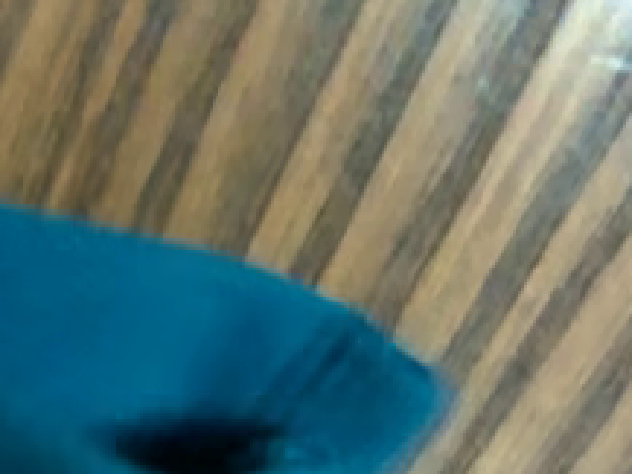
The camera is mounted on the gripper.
- what depth is the spot at column 225, row 114 at
Tell me briefly.
- Roughly 8.1 cm.
- what depth is the spot at column 289, row 202 at
Tell me briefly.
- Roughly 8.5 cm.
- what depth is the spot at column 537, row 24 at
Tell me briefly.
- Roughly 8.5 cm.
- what depth is the spot at column 214, row 33 at
Tell me briefly.
- Roughly 7.9 cm.
- what depth is the spot at column 438, row 193 at
Tell me briefly.
- Roughly 8.8 cm.
- what depth is the spot at column 371, row 59 at
Tell me briefly.
- Roughly 8.2 cm.
- What's the camera depth reading for the spot at column 158, row 443? Tell me briefly.
- 8.6 cm, roughly.
